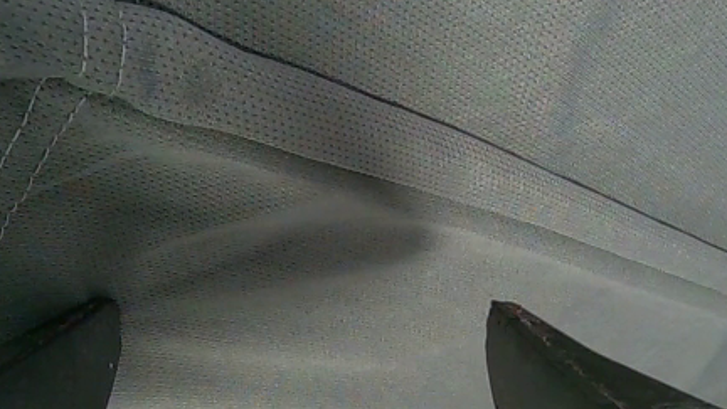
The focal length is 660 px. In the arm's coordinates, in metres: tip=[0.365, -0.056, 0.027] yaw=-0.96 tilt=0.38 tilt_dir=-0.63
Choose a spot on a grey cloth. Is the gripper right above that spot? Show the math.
Grey cloth: pixel (303, 95)
Spot straight below the gripper: (279, 270)
Offset right in the picture ≈ 0.007 m
Offset up in the picture ≈ 0.049 m
Picture right, in the arm's axes = (cos(yaw), sin(yaw)) = (cos(-0.96), sin(-0.96)) = (0.574, -0.819)
Picture up, in the arm's axes = (-sin(yaw), cos(yaw)) = (0.819, 0.574)
Move = offset right × picture right + offset up × picture up = 0.007 × (0.574, -0.819) + 0.049 × (0.819, 0.574) = (0.044, 0.022) m
New position = tip + move = (0.365, -0.056) + (0.044, 0.022) = (0.409, -0.034) m
Length of the move = √(0.044² + 0.022²) = 0.049 m
Lined up (within 0.02 m)? 0.049 ≥ 0.02, so no
